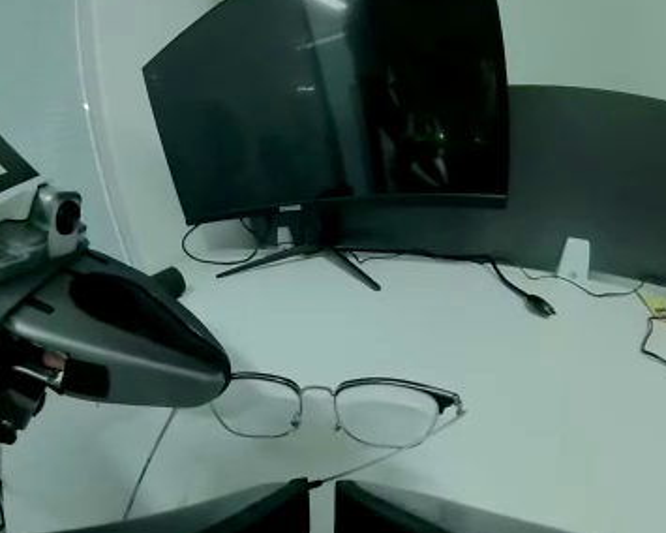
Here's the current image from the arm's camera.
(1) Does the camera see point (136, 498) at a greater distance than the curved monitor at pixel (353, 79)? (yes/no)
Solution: No
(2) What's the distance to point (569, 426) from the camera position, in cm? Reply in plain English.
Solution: Along the camera's viewing axis, point (569, 426) is 13.7 centimetres out.
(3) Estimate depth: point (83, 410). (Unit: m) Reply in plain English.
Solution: Point (83, 410) has a depth from the camera of 0.206 metres.
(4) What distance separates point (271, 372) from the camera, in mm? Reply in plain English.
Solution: In camera coordinates, point (271, 372) has a depth of 240 millimetres.
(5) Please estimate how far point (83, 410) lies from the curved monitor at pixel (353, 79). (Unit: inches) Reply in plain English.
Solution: The actual distance between point (83, 410) and the curved monitor at pixel (353, 79) is close to 19.5 inches.
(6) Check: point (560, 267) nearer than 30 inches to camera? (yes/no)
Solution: Yes
